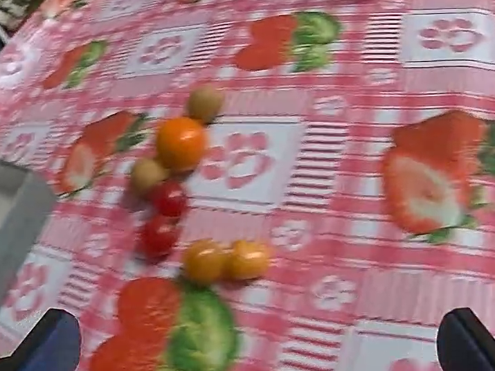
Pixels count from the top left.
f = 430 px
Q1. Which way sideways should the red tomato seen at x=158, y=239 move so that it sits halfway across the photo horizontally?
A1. right

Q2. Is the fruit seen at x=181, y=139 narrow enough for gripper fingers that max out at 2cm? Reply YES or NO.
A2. NO

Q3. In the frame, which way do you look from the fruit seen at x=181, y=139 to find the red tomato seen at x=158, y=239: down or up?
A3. down

